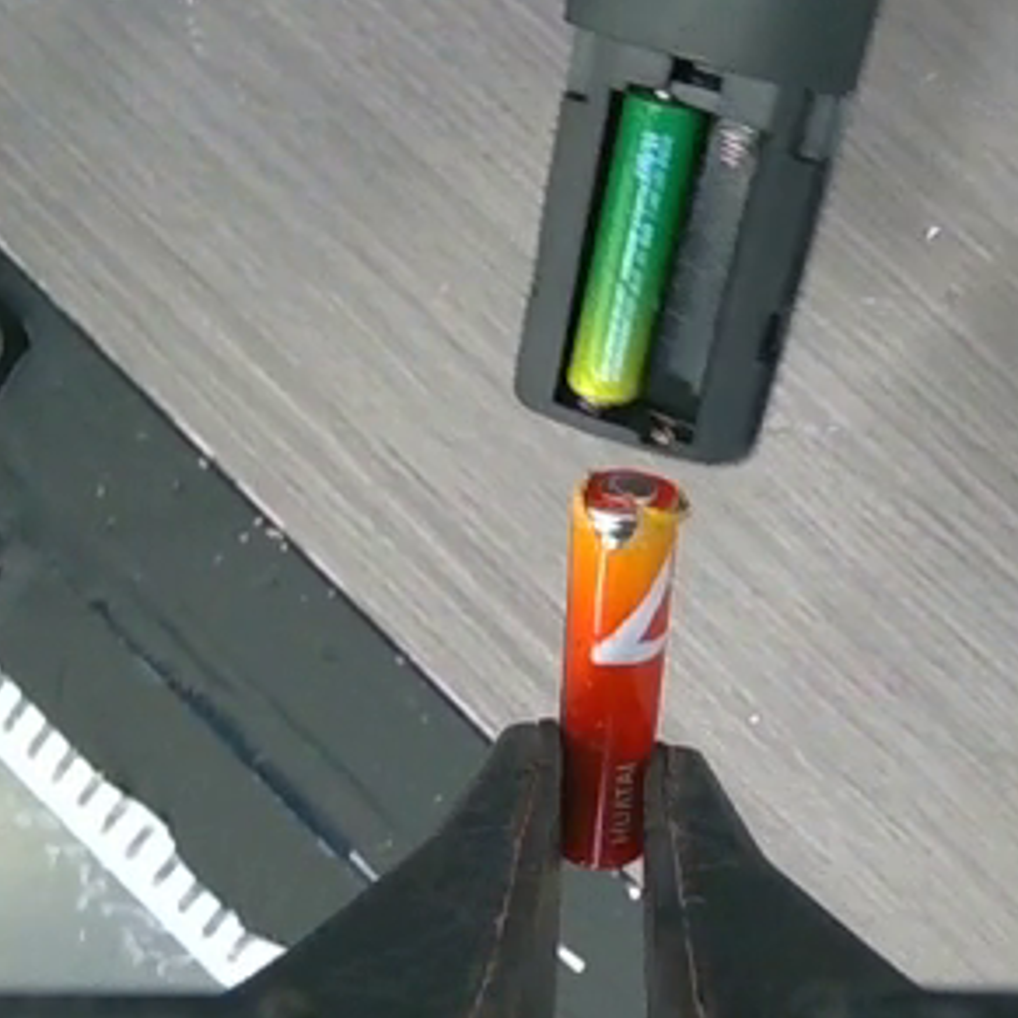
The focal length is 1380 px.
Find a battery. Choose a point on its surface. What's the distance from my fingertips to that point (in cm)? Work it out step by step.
Where the fingertips would meet: pixel (602, 756), depth ~ 14.9 cm
Battery: pixel (659, 134), depth ~ 17.7 cm
Forward = object depth - fingertip depth = 17.7 - 14.9 = 2.8 cm
Right of the fingertips ~ 0.7 cm
Down from the fingertips ~ -7.7 cm
Total distance = sqrt(forward**2 + right**2 + down**2) = sqrt(2.8**2 + 0.7**2 + (-7.7)**2) = 8.2 cm
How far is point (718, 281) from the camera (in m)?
0.186
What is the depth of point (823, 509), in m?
0.327
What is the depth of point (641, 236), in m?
0.183
